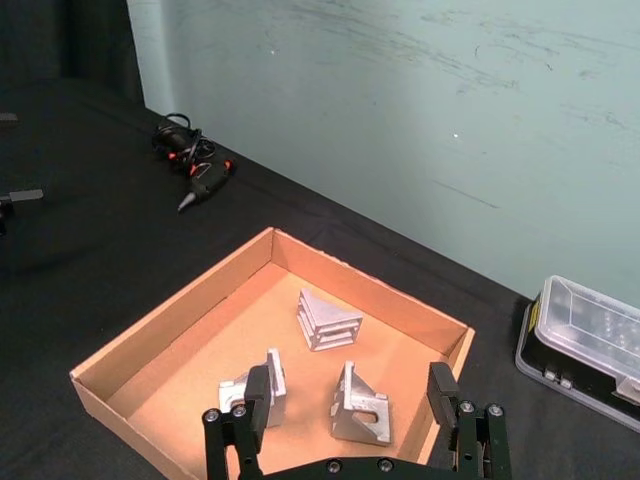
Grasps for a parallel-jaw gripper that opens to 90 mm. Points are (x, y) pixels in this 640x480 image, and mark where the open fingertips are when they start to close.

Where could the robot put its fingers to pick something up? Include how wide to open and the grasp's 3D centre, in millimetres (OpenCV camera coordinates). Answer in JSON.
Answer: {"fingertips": [[283, 334], [371, 336]], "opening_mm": 73, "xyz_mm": [8, 78, 323]}

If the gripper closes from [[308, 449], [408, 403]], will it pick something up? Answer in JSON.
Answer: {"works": true}

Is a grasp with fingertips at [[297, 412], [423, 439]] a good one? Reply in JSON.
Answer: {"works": false, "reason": "blocked"}

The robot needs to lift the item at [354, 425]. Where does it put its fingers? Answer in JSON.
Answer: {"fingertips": [[319, 458], [380, 378]]}

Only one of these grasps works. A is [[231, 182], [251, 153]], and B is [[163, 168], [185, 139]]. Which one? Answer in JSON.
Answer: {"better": "B", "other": "misses"}

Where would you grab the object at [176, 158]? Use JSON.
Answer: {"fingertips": [[173, 168], [226, 148]]}

